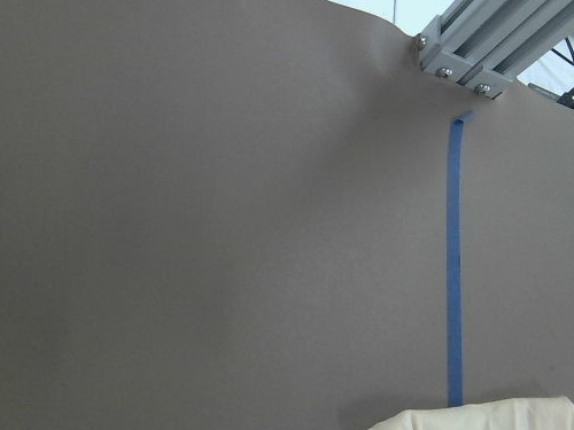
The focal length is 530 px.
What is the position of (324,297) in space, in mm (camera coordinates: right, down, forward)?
(22, 48, 310)

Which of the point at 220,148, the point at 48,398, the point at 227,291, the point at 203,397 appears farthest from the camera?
the point at 220,148

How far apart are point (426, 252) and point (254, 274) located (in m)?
0.122

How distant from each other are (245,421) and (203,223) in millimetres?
106

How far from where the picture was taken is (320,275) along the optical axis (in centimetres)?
31.3

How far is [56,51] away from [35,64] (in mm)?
14

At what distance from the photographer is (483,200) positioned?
15.18 inches

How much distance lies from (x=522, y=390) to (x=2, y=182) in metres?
0.332

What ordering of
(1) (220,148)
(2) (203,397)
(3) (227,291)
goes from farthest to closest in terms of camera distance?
(1) (220,148) → (3) (227,291) → (2) (203,397)

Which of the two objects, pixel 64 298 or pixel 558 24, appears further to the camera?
pixel 558 24

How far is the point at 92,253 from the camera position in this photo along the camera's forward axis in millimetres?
268

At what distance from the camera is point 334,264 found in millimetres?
320

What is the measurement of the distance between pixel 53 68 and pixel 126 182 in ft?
0.239

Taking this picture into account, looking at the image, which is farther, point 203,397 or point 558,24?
point 558,24

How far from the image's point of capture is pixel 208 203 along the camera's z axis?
0.300m

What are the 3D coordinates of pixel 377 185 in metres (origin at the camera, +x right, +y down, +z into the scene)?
(0.060, -0.020, 0.351)

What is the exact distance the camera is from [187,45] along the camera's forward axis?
0.328 m

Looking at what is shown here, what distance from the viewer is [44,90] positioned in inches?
11.21

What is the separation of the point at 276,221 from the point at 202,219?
44 mm

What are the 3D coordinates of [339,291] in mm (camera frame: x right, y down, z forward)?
(31, 46, 315)

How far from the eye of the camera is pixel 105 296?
263mm

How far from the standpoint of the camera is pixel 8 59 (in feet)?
0.926

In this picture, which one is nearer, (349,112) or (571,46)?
(349,112)
